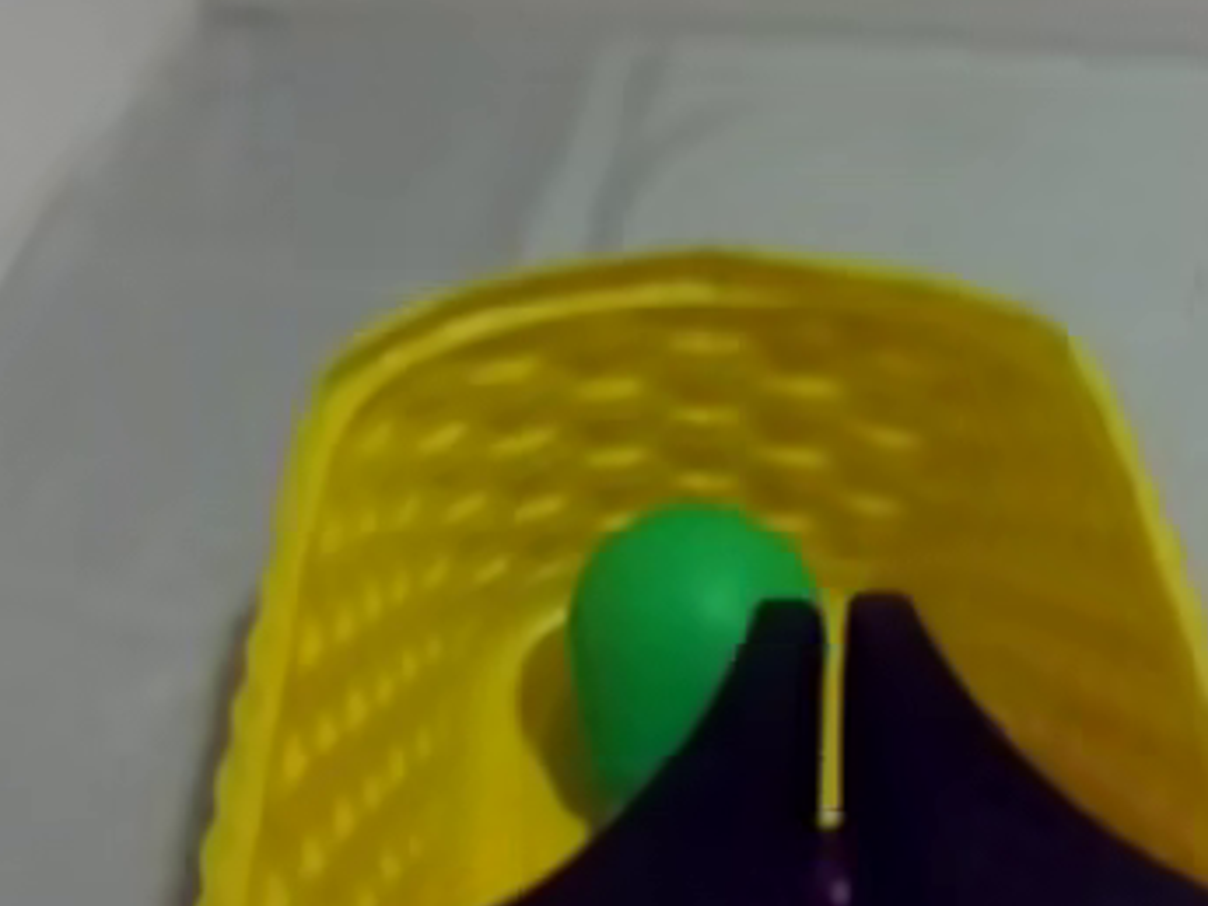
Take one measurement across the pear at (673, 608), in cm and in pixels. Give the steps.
True size ≈ 6.5 cm
Edge pixels: (573, 716), (755, 522)
Size in pixels = sqrt((755 - 573)^2 + (716 - 522)^2) = 266 px
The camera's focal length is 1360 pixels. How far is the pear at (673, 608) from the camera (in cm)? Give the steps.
Distance from the camera = focal length * true size / size in pixels = 1360 * 6.5 / 266 = 33.2 cm
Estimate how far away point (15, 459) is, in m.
0.425
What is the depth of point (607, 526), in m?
0.363
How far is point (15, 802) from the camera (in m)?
0.313
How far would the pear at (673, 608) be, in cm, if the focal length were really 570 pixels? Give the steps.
Distance from the camera = focal length * true size / size in pixels = 570 * 6.5 / 266 = 13.9 cm
